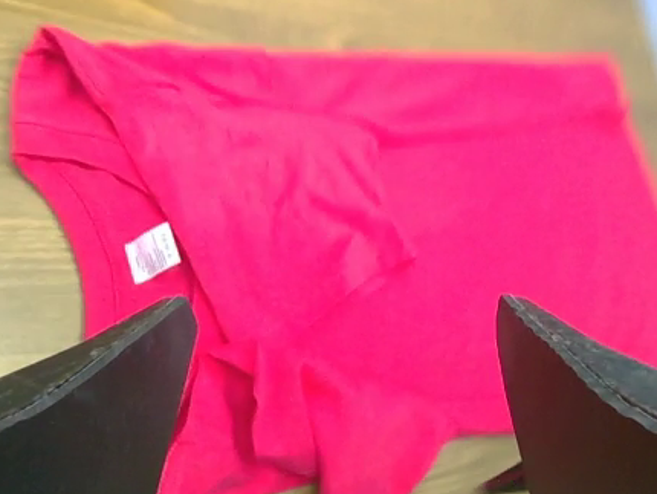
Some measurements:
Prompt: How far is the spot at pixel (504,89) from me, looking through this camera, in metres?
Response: 0.596 metres

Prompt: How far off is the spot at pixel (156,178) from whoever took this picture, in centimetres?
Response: 37.5 centimetres

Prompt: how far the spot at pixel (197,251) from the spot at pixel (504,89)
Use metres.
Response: 0.377 metres

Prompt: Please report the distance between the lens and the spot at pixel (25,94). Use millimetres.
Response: 355 millimetres

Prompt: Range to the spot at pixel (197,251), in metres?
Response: 0.376 metres

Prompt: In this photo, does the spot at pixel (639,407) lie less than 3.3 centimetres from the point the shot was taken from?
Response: No

